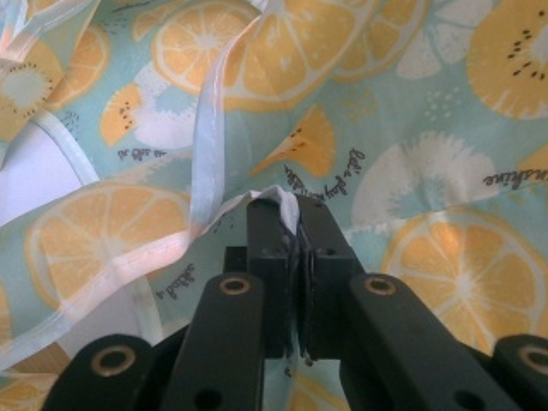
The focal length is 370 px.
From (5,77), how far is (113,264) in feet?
0.402

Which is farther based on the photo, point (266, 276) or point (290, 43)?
point (290, 43)

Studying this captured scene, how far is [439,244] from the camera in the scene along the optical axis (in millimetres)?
137

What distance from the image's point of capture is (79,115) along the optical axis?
0.172 m

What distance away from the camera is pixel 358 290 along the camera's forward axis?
0.224ft

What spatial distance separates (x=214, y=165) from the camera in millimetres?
97

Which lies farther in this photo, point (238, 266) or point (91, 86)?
point (91, 86)

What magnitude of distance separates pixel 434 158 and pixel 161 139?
0.374ft

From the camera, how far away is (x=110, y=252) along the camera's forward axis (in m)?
0.093

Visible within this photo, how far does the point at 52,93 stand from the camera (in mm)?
174

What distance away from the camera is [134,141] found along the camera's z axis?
0.166 meters

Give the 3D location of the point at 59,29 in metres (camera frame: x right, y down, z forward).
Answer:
(-0.099, -0.081, 0.165)

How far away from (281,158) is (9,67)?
0.127 m

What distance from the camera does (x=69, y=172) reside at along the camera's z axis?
16.6 centimetres

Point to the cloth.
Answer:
(422, 103)

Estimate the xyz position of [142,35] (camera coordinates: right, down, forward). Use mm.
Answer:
(-64, -83, 176)

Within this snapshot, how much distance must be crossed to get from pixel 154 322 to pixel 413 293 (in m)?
0.094

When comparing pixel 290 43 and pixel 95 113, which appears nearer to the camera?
pixel 290 43
